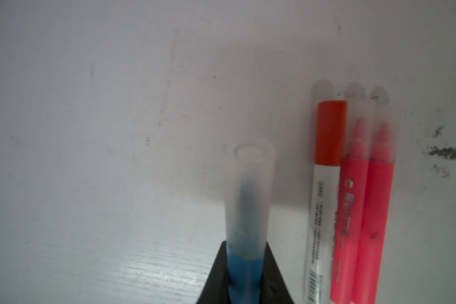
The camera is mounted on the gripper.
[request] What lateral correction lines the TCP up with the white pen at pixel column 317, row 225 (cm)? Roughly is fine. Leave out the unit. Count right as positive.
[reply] 5
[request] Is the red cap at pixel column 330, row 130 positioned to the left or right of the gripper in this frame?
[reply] right
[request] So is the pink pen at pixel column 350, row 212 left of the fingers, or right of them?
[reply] right
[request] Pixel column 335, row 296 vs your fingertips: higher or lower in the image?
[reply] Lower.
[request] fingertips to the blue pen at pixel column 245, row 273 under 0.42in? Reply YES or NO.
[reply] NO.
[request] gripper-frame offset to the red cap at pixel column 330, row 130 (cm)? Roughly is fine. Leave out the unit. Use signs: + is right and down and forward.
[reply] 6, -5, 4
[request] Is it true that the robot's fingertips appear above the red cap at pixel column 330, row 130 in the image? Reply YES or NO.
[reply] NO.
